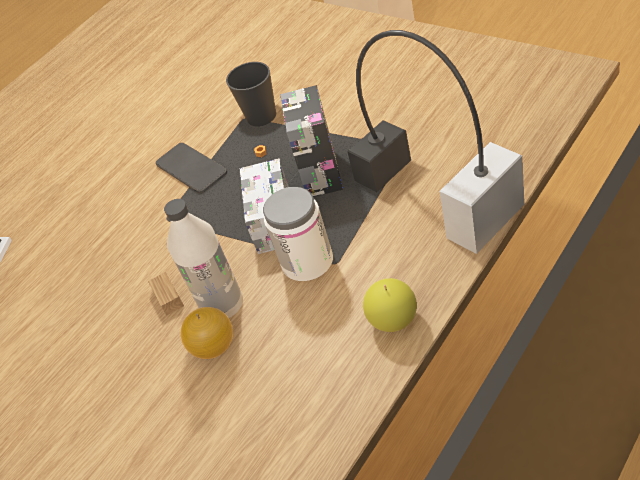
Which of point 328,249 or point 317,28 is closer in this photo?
point 328,249

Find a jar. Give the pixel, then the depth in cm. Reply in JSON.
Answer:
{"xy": [297, 233], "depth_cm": 118.3}

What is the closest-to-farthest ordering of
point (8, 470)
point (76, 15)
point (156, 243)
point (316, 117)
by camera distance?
point (8, 470) < point (316, 117) < point (156, 243) < point (76, 15)

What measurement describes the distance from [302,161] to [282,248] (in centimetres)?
18.1

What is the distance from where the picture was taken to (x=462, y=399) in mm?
1951

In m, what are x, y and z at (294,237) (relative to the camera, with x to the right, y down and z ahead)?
(-0.037, -0.004, 1.187)

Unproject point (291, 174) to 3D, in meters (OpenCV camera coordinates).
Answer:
(-0.049, -0.113, 1.435)

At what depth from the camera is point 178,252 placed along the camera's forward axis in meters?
1.144

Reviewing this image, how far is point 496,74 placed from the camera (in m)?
1.499

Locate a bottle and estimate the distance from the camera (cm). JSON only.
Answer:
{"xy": [201, 260], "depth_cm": 115.4}

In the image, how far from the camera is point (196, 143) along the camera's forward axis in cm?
154.9

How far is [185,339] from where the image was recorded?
1.171 meters

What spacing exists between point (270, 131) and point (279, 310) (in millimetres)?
418

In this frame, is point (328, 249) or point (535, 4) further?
point (535, 4)

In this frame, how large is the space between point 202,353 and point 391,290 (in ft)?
0.923

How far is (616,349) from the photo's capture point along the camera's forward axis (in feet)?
4.160

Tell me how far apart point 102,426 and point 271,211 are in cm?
38.6

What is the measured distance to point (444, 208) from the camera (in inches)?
47.63

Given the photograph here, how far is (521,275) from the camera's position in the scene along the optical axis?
7.065 feet
